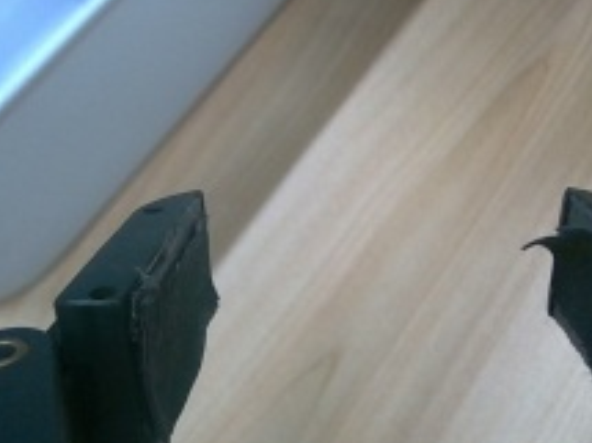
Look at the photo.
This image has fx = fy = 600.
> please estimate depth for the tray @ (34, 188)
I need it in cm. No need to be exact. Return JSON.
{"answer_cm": 17}
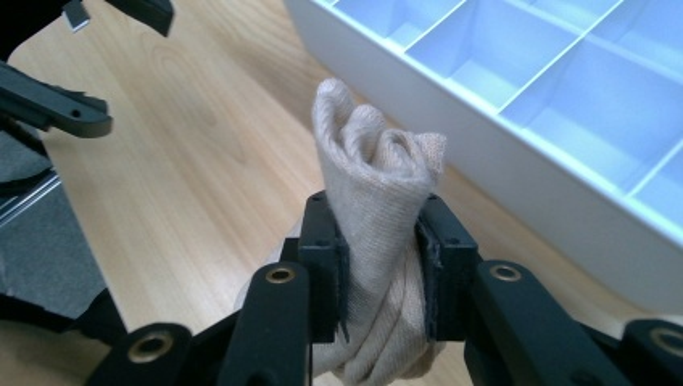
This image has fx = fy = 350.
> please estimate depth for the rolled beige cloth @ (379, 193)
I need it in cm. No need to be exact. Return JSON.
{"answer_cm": 7}
